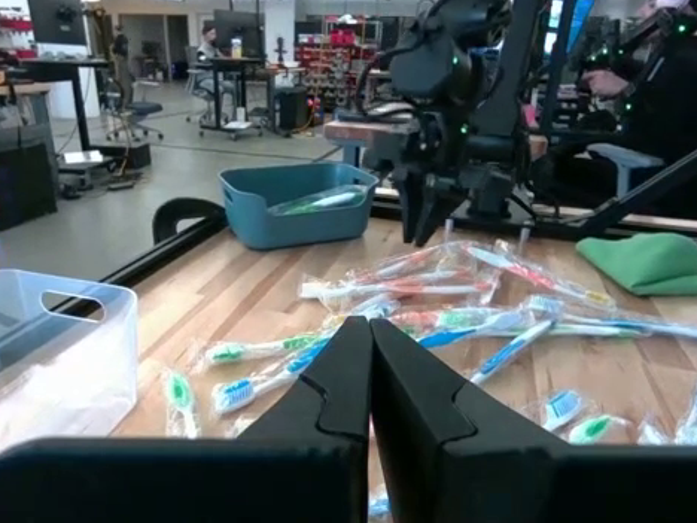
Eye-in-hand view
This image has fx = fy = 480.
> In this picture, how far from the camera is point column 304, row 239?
640mm
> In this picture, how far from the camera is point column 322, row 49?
5163mm
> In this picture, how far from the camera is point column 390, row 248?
654mm
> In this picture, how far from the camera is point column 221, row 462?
34mm
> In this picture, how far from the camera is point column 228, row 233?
682mm
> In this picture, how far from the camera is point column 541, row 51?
729mm
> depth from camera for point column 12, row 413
326mm
